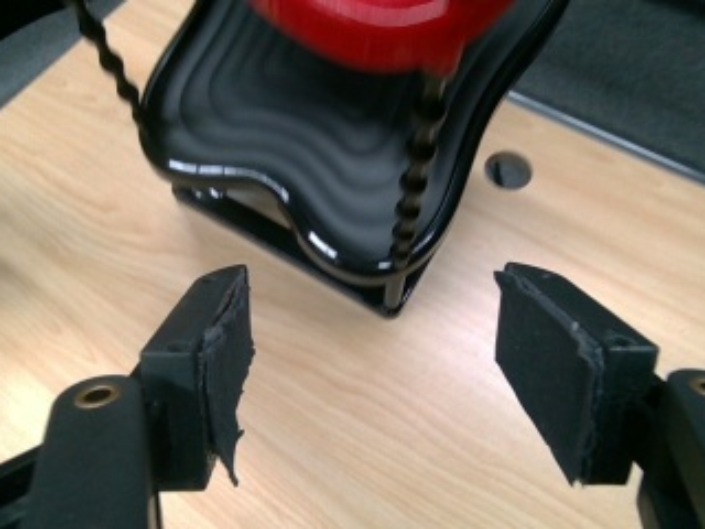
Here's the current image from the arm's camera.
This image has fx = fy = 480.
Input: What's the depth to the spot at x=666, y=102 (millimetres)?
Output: 1383 millimetres or so.
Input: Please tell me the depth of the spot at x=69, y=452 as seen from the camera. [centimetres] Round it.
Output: I'd estimate 5 centimetres.
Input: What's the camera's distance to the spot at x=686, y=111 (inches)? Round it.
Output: 54 inches from the camera.
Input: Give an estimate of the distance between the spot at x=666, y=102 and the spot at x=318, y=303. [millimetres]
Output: Best guess: 1402 millimetres.
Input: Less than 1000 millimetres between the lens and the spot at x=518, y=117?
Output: yes
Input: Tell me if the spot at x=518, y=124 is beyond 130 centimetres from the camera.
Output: no
